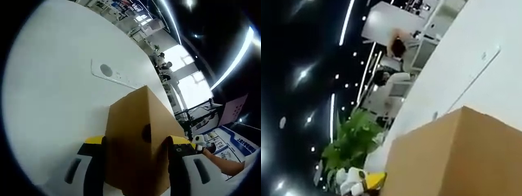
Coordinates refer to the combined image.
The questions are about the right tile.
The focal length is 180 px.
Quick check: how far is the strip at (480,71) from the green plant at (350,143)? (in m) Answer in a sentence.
They're about 0.57 metres apart.
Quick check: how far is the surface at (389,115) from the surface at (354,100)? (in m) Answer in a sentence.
They're about 1.41 metres apart.
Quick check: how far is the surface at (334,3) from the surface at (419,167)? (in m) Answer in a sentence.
They're about 4.35 metres apart.
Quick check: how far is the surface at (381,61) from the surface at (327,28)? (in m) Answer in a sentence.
They're about 2.23 metres apart.
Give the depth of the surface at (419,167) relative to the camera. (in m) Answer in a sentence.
It's 0.15 metres away.
